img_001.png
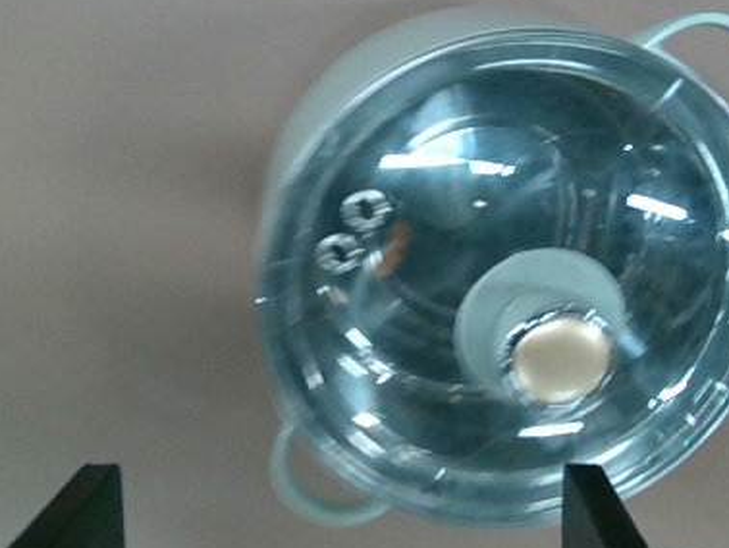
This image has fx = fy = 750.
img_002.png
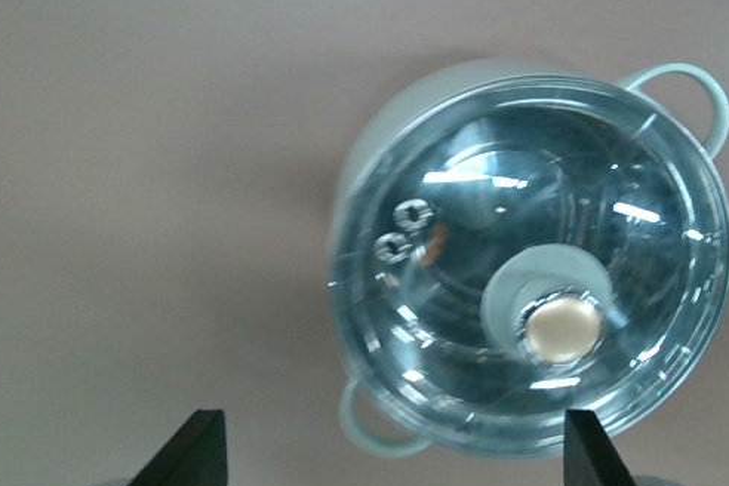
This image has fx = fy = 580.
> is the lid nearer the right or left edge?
Right.
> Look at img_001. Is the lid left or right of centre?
Right.
